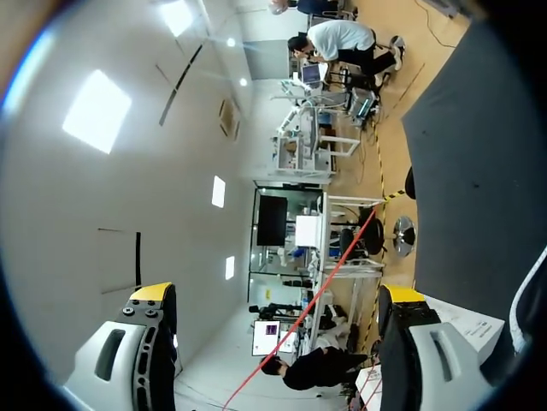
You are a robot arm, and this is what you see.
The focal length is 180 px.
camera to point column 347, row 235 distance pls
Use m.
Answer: 1.61
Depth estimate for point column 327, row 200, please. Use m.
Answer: 1.78
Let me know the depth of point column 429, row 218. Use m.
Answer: 0.30
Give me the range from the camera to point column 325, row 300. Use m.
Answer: 3.47
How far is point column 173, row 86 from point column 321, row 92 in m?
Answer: 2.10
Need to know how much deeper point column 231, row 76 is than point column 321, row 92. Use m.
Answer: 1.08
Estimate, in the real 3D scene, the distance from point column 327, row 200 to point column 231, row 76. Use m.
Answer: 3.74
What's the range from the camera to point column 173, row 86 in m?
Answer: 1.64
